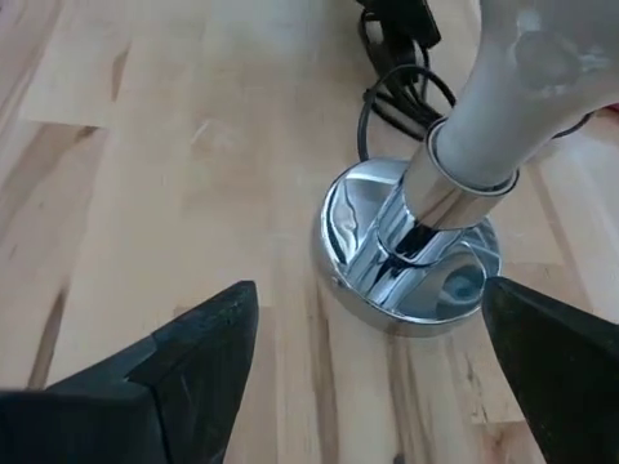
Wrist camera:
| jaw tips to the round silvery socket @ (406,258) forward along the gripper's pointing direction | 8.2cm |
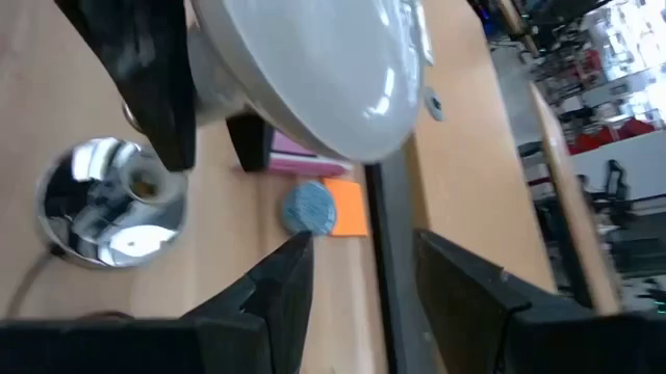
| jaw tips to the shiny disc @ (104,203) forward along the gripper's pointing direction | 13.8cm |
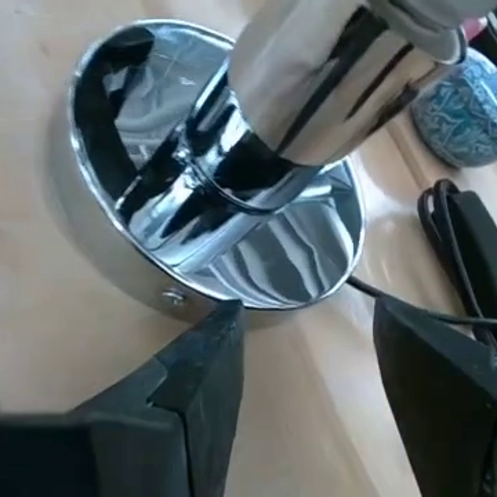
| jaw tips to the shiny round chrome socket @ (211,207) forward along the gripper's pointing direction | 0.9cm |
